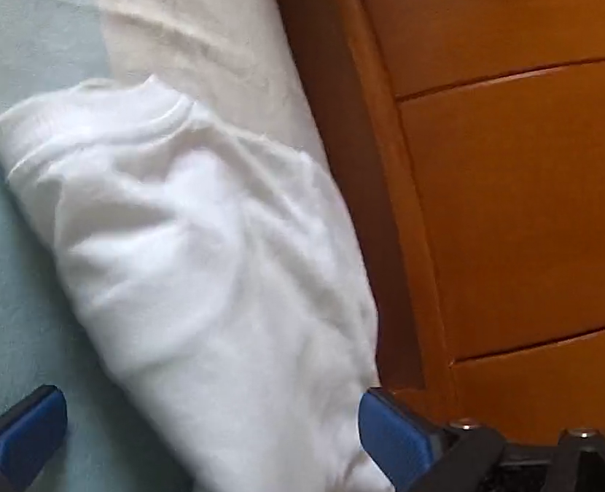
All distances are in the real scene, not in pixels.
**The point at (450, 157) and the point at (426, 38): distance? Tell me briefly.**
Close to 4.7in.

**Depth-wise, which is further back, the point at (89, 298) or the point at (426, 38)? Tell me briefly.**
The point at (426, 38) is the more distant one.

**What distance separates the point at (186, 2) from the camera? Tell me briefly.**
Estimated at 11.3in.

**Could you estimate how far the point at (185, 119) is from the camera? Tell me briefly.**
I'd say 7.2in.

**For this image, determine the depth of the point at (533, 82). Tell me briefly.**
Looks like 19.4in.

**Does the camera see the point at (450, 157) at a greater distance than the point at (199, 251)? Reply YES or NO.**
YES.

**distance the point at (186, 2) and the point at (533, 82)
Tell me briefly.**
Looks like 14.2in.

